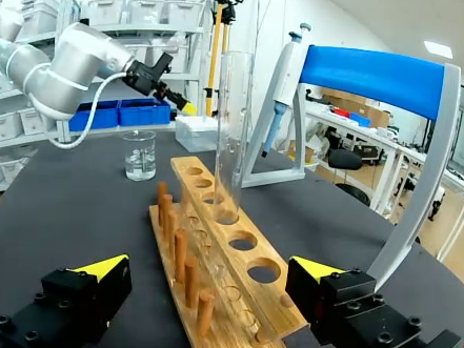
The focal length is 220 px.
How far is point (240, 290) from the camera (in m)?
0.122
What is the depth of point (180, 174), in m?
0.244
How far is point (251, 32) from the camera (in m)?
2.154
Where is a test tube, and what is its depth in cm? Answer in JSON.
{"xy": [238, 62], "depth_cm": 12.3}
